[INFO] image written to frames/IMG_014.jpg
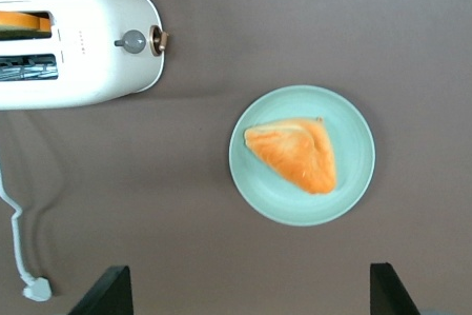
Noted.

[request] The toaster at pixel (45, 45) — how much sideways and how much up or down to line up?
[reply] I'd say 23 centimeters left and 10 centimeters up.
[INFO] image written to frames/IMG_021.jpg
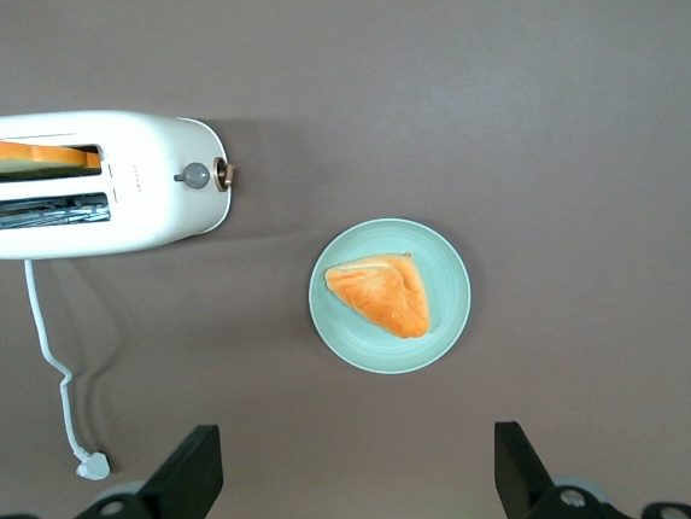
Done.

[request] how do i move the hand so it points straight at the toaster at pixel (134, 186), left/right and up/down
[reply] Jog 22 centimeters left and 9 centimeters up.
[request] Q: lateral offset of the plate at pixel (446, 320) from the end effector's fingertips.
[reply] 8 centimeters right, roughly.
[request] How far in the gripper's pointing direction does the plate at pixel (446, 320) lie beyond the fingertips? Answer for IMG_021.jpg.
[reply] 43 centimeters more.
